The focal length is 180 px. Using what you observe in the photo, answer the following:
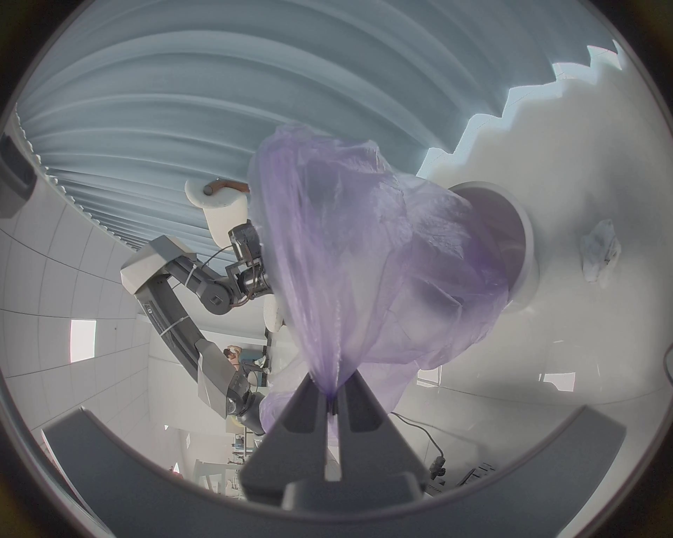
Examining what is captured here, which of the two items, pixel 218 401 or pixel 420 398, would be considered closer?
pixel 218 401

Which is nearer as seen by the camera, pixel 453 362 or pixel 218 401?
pixel 218 401

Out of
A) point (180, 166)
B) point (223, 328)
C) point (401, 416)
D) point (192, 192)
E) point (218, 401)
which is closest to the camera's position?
point (218, 401)

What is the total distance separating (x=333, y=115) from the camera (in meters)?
0.450

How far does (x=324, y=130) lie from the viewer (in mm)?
474

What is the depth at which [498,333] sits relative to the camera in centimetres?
31.5

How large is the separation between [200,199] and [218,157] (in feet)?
1.463

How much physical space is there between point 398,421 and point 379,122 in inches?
39.48

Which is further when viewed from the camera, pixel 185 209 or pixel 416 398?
pixel 185 209

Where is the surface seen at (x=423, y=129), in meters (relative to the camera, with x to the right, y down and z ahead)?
(0.264, -0.423, 0.426)

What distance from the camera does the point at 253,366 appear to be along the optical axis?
9.903 ft

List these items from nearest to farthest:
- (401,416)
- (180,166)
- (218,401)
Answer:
(218,401), (401,416), (180,166)

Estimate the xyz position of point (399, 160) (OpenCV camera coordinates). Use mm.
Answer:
(231, -400, 579)

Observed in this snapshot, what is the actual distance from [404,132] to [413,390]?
0.862 meters

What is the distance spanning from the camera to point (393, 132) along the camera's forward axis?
0.512 meters

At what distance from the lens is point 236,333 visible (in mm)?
3430

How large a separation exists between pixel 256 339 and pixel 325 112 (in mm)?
3924

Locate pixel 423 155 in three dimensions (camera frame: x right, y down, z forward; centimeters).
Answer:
(33.7, -43.9, 58.4)

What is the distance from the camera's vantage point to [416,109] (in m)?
0.376

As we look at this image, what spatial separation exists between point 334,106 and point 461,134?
1.387ft

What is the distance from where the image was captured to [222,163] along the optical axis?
2.182 ft

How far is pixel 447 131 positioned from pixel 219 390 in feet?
2.935

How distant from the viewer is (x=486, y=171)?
39.2cm
